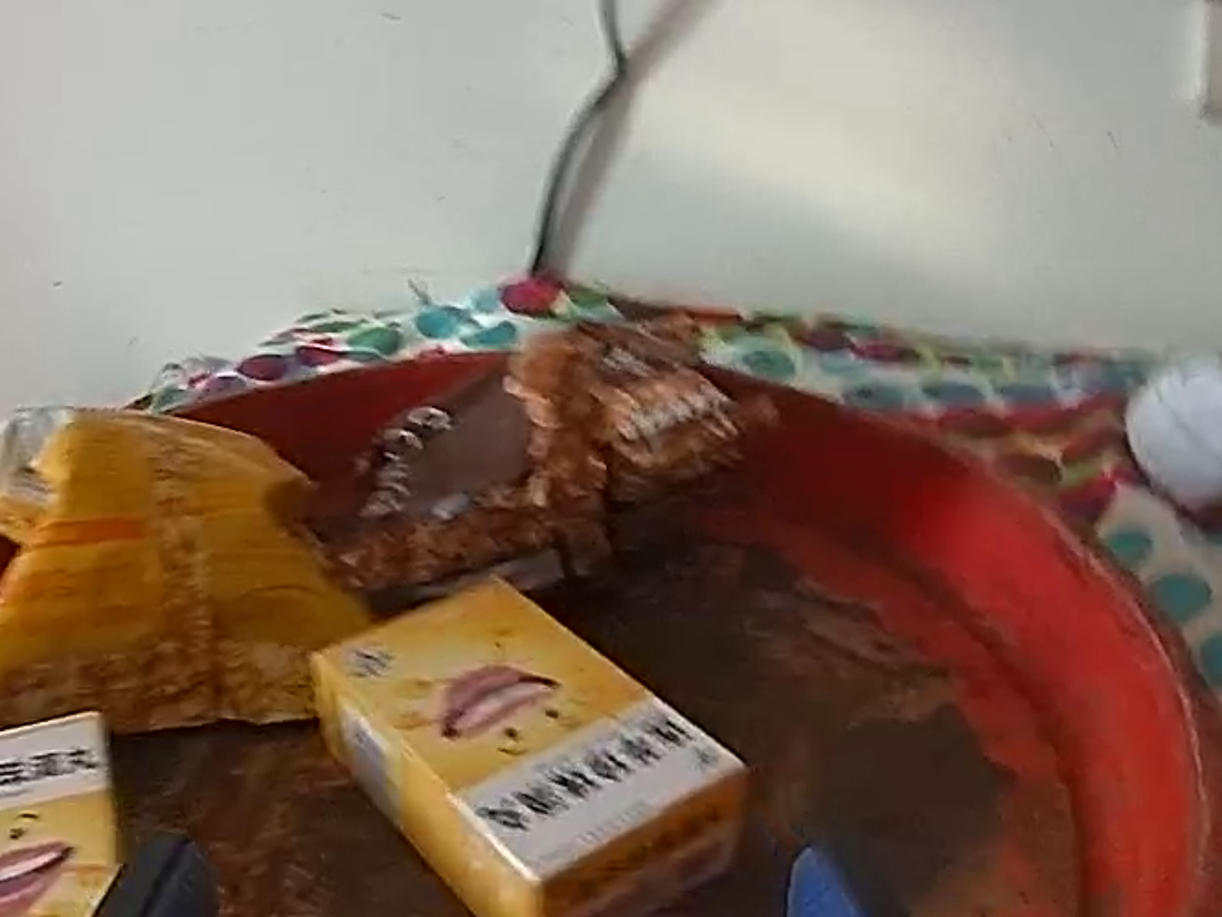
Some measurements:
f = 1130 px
A grasp on the yellow medicine box at (543, 781) requires a jaw opening of about six centimetres.
